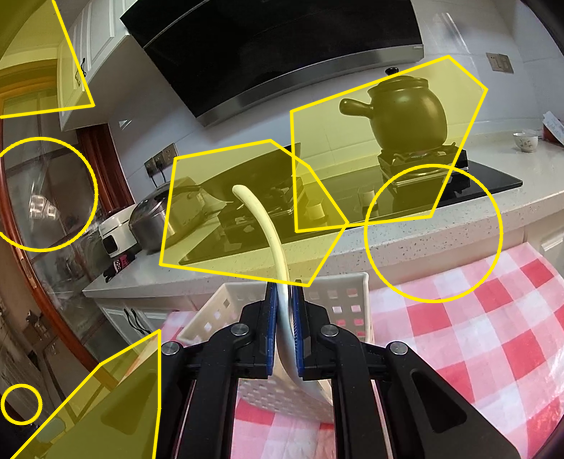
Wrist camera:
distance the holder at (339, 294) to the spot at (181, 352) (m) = 0.135
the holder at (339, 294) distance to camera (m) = 0.171
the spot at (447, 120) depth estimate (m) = 0.625
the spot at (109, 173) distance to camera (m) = 1.058
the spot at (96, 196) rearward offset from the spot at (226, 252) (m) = 0.563
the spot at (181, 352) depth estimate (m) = 0.064
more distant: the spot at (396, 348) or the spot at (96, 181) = spot at (96, 181)
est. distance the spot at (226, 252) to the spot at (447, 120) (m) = 0.933
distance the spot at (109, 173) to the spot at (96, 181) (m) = 0.105
